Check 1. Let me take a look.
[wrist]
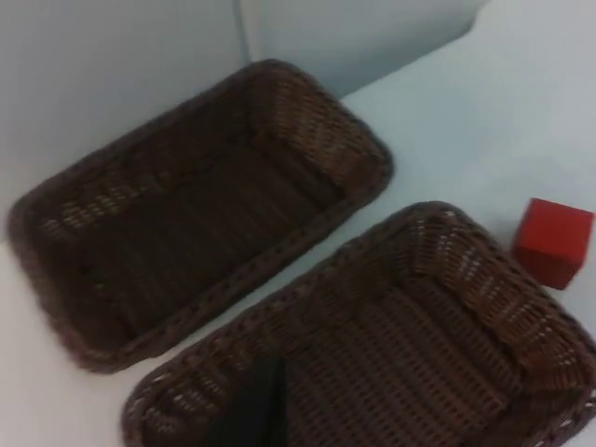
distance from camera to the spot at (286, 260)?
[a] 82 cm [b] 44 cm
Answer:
b
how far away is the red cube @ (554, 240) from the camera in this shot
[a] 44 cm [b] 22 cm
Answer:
a
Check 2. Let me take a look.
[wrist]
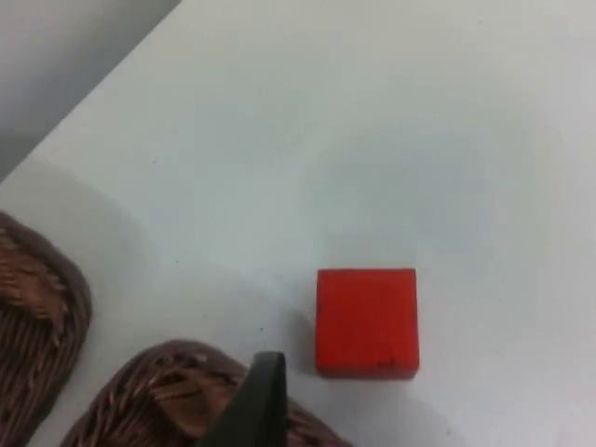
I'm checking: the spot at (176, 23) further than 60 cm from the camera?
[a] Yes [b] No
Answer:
b
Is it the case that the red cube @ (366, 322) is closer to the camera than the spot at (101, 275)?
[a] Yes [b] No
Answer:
a
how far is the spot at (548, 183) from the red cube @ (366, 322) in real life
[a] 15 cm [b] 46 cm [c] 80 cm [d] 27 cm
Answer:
a
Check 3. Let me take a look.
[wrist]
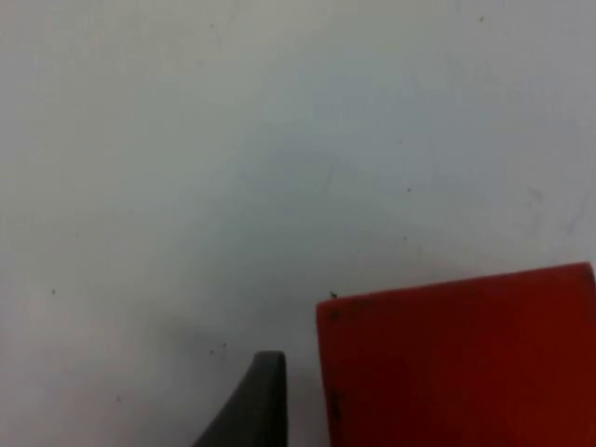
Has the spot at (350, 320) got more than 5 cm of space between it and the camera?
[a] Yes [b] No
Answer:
a
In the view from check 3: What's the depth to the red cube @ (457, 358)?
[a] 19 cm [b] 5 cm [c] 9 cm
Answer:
c
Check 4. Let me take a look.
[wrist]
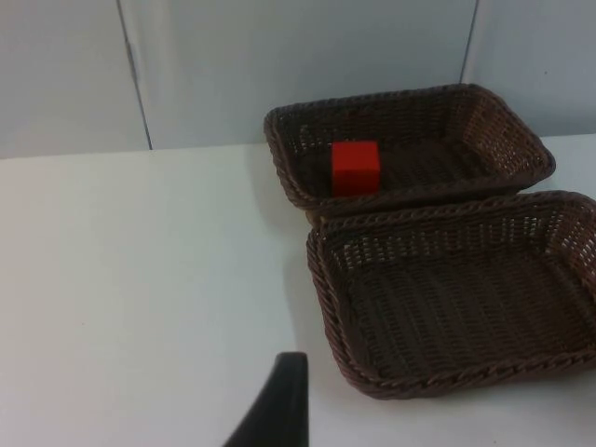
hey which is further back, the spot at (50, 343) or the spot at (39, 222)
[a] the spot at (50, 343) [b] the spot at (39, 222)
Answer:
b
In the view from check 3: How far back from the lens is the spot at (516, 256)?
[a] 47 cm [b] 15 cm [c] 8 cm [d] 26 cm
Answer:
b
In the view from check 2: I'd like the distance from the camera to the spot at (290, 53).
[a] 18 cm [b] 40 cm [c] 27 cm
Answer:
b
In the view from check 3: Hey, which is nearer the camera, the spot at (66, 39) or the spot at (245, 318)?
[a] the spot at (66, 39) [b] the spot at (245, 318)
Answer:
b
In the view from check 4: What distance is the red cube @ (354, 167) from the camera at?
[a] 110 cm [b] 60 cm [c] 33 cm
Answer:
b
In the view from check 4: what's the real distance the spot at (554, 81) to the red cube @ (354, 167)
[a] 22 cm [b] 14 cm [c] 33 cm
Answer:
c
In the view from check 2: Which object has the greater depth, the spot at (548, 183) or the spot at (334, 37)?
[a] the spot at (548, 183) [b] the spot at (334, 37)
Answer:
b
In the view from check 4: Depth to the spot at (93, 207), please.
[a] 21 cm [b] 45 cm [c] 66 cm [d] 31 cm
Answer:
c
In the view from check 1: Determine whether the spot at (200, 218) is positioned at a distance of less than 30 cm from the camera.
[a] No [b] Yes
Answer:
a
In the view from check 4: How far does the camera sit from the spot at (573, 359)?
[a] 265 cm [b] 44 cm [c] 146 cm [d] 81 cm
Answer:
b
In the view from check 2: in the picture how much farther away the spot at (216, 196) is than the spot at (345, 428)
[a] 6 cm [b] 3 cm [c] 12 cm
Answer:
a
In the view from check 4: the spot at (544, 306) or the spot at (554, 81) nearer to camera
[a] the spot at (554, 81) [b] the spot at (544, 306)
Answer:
b
